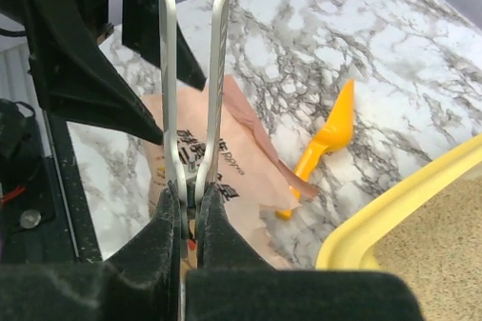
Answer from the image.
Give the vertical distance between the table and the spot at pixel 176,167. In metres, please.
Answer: about 0.368 metres
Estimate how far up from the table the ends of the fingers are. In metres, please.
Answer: about 0.352 metres
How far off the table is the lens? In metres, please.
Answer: about 0.490 metres
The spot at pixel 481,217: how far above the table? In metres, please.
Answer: about 0.022 metres
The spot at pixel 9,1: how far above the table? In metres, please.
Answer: about 0.356 metres
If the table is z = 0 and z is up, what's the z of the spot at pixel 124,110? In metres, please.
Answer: about 0.299 metres
